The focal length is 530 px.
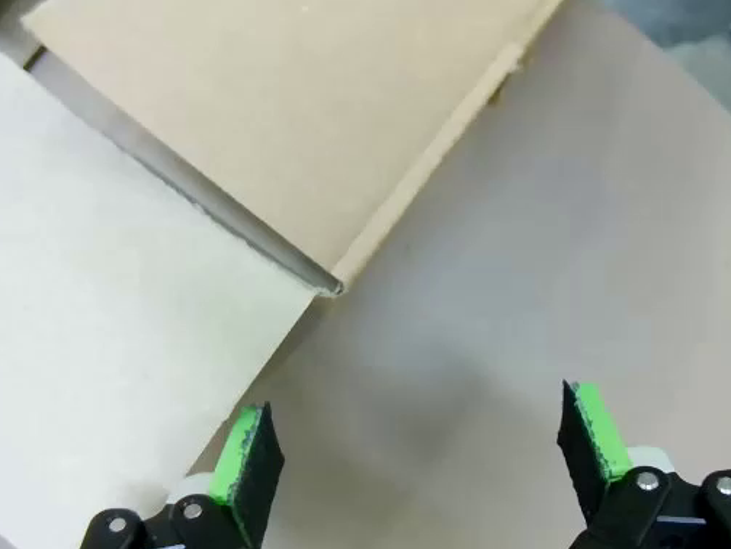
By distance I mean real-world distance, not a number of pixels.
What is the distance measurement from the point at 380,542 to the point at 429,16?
0.735 feet

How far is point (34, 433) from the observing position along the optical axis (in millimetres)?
127

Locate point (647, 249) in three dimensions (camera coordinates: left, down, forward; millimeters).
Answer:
(-152, -14, 257)

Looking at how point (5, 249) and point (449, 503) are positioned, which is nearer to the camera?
point (5, 249)

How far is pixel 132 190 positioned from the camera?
13.7 cm

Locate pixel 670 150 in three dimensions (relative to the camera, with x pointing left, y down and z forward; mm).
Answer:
(-176, -74, 265)

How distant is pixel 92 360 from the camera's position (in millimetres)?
132

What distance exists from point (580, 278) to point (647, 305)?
43 millimetres

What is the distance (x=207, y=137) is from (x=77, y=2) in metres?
0.073

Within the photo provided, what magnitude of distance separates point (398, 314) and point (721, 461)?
0.212m

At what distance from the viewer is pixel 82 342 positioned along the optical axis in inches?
5.19

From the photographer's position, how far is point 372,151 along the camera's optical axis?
0.446 ft

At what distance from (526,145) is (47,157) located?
220 millimetres

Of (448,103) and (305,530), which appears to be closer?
(448,103)

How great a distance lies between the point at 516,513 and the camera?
0.777 feet

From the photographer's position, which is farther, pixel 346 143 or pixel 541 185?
pixel 541 185

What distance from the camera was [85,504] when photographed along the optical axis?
0.416 feet

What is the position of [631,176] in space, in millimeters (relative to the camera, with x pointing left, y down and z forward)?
(-145, -55, 261)

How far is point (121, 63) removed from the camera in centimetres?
13.4

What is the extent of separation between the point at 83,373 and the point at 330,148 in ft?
0.302

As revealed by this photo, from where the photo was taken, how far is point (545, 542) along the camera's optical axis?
236 millimetres
